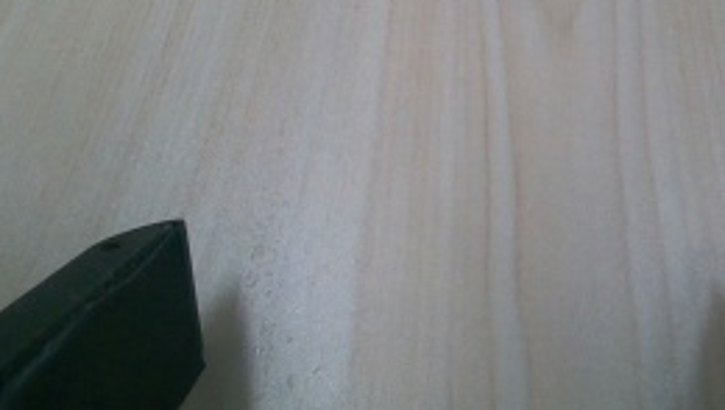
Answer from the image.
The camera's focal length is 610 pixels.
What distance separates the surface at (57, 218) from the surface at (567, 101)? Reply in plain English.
Measured in 3D, the distance from the surface at (57, 218) to the surface at (567, 101) is 9.7 centimetres.
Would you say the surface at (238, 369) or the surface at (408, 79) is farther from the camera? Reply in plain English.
Given the surface at (238, 369) and the surface at (408, 79), the farther one from the lens is the surface at (408, 79).
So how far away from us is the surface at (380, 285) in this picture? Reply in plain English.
The camera depth at the surface at (380, 285) is 10.2 centimetres.
